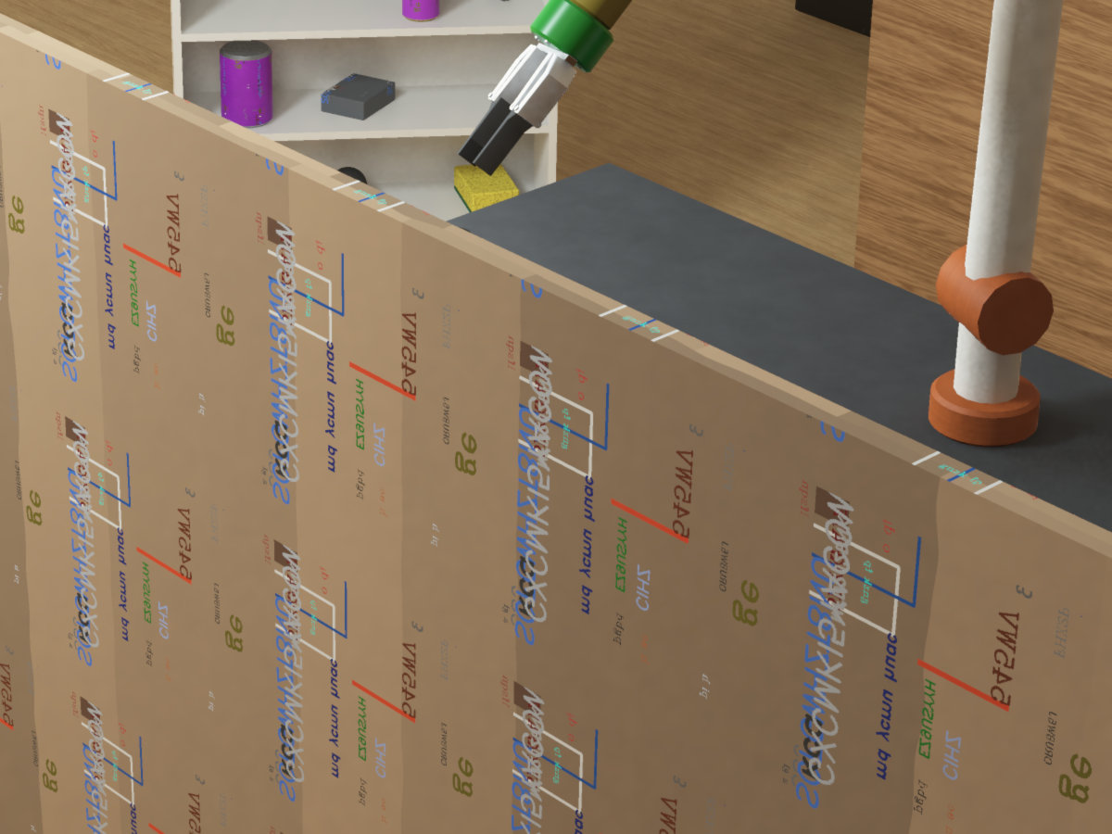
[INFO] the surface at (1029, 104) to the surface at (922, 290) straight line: 2.09 m.
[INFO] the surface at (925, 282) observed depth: 4.82 m.
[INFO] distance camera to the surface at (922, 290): 4.83 m.
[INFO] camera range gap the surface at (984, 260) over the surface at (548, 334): 1.01 m.
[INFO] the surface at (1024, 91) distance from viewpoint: 2.74 m.
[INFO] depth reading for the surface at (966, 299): 2.84 m.
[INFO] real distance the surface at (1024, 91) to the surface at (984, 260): 0.16 m.
